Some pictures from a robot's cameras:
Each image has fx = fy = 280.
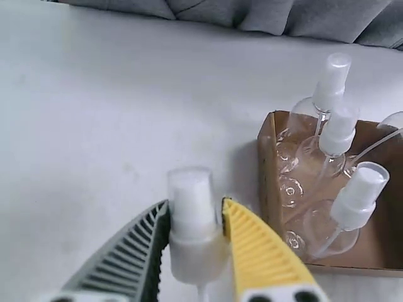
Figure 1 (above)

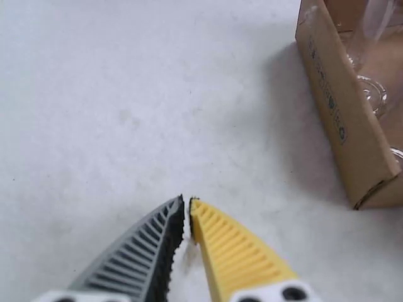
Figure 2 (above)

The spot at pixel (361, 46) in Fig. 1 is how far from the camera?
0.447 m

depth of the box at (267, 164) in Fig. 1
0.282 m

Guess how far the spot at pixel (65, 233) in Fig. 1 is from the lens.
0.262 m

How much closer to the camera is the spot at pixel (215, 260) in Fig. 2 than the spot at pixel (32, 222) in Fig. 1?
0.169 m

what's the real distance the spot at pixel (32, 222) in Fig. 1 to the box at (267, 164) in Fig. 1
0.230 m

